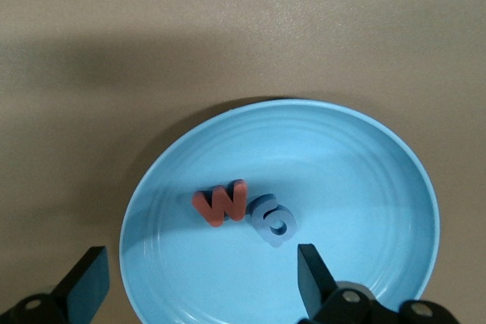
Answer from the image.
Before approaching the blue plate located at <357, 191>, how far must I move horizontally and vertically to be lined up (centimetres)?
Right: 9.8 centimeters; up: 1.5 centimeters.

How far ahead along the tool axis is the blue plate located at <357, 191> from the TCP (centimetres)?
About 4.8 centimeters.

